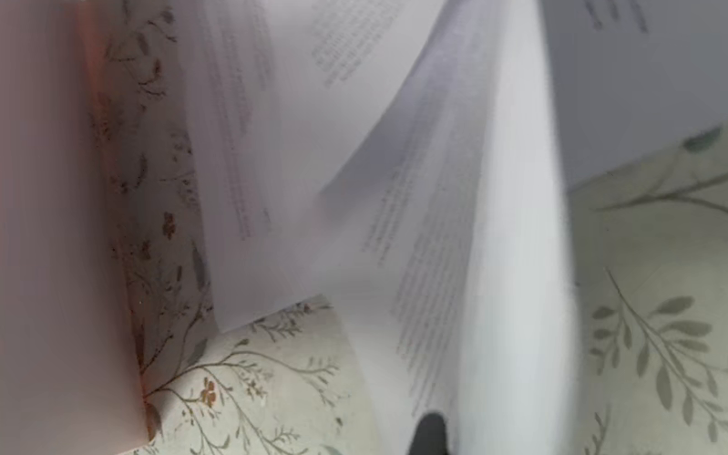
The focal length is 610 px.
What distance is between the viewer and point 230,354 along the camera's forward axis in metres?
0.360

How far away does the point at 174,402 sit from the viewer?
16.29 inches

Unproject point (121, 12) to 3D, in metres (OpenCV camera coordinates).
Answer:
(-0.166, -0.143, 0.439)

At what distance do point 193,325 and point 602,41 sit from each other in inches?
11.42

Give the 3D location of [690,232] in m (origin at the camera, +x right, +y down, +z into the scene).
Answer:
(0.091, 0.002, 0.164)

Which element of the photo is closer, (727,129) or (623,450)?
(727,129)

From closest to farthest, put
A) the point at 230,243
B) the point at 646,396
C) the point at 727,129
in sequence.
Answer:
the point at 727,129 < the point at 646,396 < the point at 230,243

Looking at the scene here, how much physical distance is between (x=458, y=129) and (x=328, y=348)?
12.0cm

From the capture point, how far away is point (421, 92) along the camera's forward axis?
0.235 meters

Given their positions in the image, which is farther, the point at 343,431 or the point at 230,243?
the point at 230,243

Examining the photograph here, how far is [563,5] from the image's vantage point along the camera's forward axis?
18.3cm

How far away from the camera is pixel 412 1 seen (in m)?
0.233

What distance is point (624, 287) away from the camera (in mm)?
182

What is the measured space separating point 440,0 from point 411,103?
4.0 cm

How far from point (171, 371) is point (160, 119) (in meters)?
0.143

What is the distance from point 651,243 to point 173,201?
300 mm

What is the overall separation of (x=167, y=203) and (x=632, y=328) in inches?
11.87

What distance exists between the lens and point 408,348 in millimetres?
257

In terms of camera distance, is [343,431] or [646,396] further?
[343,431]

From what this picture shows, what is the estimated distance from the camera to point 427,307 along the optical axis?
246 mm

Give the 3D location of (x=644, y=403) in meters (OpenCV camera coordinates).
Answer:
(0.083, 0.047, 0.183)

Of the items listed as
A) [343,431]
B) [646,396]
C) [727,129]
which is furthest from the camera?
[343,431]

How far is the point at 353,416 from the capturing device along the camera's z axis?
28.6 centimetres
